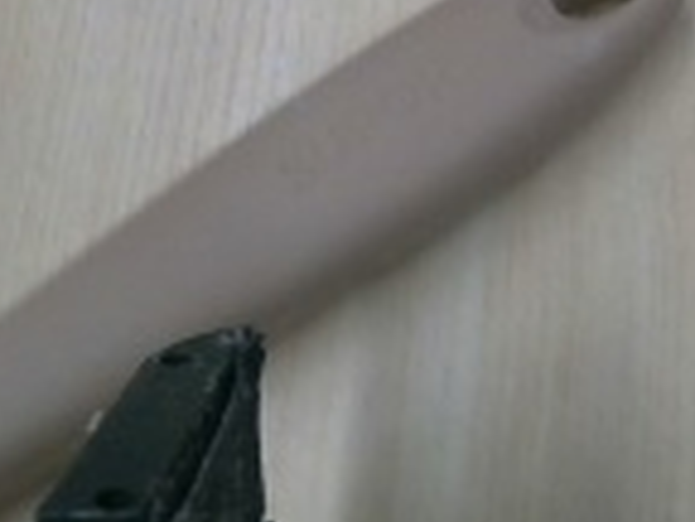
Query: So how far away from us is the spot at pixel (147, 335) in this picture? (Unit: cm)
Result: 12.9 centimetres
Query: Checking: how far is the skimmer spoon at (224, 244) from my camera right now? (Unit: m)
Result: 0.136 metres
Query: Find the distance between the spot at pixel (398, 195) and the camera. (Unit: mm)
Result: 135 millimetres
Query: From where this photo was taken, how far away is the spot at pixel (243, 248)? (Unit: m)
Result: 0.136 metres
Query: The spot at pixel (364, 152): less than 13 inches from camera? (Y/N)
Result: Y
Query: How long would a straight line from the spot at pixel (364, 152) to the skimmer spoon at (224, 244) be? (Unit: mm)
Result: 21 millimetres
